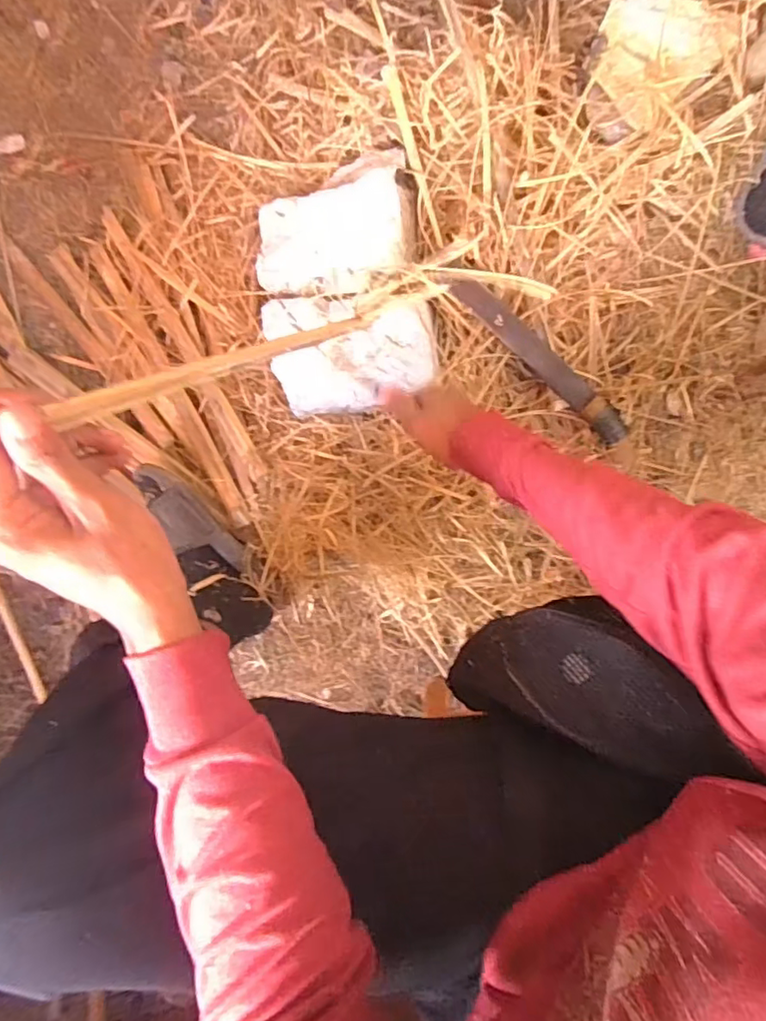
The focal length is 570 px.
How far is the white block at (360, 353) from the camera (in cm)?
67.6
